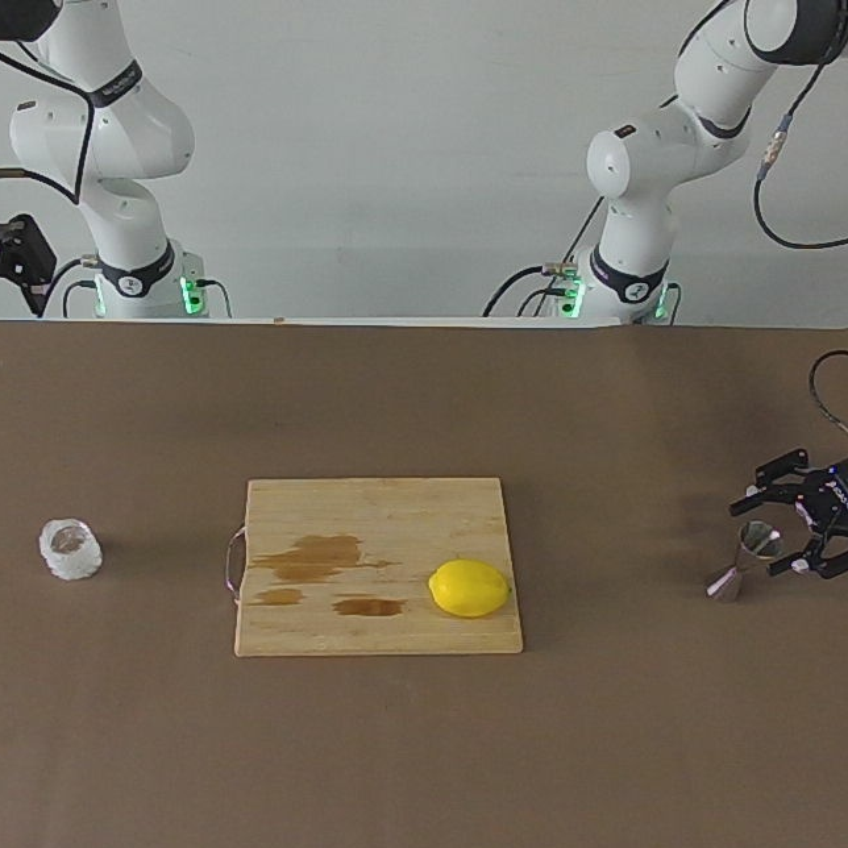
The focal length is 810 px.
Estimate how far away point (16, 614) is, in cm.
95.4
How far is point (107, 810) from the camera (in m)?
0.83
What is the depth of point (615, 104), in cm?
162.2
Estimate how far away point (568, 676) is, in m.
0.92
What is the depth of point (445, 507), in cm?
103.3
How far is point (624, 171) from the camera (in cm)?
110.1
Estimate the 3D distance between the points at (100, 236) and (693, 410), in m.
0.91
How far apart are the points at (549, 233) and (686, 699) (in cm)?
126.4
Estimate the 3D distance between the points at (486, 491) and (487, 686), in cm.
25.8
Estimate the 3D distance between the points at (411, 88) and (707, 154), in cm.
68.6
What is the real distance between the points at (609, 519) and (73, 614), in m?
0.68
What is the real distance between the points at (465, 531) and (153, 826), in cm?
48.5
